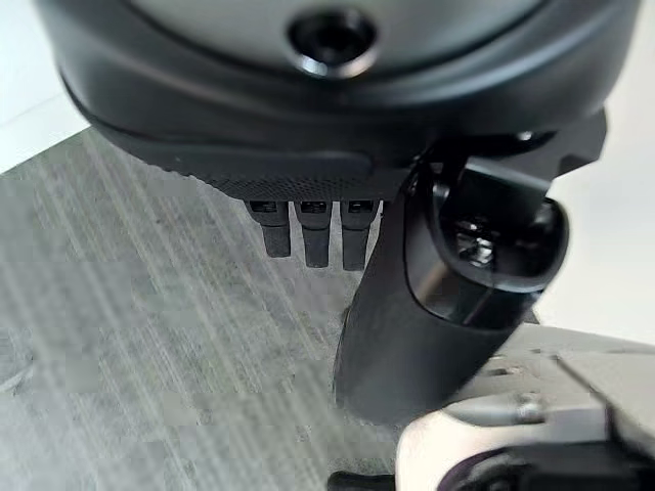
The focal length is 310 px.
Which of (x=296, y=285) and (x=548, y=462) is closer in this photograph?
(x=548, y=462)

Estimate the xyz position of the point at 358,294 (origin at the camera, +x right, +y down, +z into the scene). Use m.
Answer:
(0.004, 0.009, 0.079)

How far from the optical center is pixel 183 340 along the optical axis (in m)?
0.528

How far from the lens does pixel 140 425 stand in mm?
516

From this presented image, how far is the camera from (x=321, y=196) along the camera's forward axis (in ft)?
0.269

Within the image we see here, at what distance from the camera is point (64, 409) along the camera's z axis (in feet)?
1.679

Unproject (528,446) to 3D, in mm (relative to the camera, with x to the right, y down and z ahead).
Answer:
(41, 41, 67)

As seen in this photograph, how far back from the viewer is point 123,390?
20.38 inches

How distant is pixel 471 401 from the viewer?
7.8 centimetres

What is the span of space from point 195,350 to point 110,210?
0.290m

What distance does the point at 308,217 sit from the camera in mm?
136

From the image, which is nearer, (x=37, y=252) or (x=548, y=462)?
(x=548, y=462)

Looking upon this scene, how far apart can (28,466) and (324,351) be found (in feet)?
1.750

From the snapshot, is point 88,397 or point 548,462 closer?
point 548,462

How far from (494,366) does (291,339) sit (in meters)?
0.496

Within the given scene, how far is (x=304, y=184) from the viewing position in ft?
0.242

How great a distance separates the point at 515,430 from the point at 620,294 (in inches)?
17.01

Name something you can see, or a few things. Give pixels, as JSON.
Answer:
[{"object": "grey floor", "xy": [154, 338]}]
